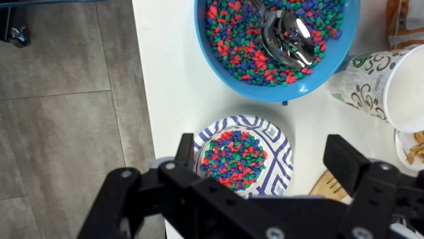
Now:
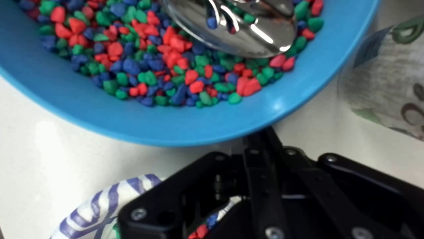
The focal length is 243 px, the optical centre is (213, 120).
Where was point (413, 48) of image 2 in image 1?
[358, 70]
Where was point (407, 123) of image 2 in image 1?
[353, 100]
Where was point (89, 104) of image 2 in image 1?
[233, 82]
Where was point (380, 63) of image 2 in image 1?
[346, 74]
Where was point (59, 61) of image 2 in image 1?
[218, 62]
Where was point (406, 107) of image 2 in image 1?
[353, 94]
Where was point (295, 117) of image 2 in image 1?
[303, 95]
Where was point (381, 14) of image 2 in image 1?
[351, 46]
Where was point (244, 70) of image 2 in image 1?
[289, 72]
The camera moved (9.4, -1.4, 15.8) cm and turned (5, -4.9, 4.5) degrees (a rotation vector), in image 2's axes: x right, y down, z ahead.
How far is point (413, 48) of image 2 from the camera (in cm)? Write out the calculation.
In image 1: (358, 70)
Lens distortion: small
Corrected for the turn = (358, 70) rotated by (-5, 4.9, -4.5) degrees = (381, 77)
Parallax in x = 381 - 413 = -32 px
Pixels from centre = 381 - 213 = 168 px
Depth = (focal length * move right - pixels from centre * move ahead) / parallax = (243 * 9.4 - 168 * 15.8) / (-32) = (2284.2 - 2654.4) / (-32) = -370.2 / (-32) = 11.6 cm
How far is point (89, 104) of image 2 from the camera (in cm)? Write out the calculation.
In image 1: (233, 82)
Lens distortion: small
Corrected for the turn = (233, 82) rotated by (-5, 4.9, -4.5) degrees = (252, 101)
Parallax in x = 252 - 89 = 163 px
Pixels from centre = 252 - 213 = 39 px
Depth = (focal length * move right - pixels from centre * move ahead) / parallax = (243 * 9.4 - 39 * 15.8) / 163 = (2284.2 - 616.2) / 163 = 1668 / 163 = 10.2 cm
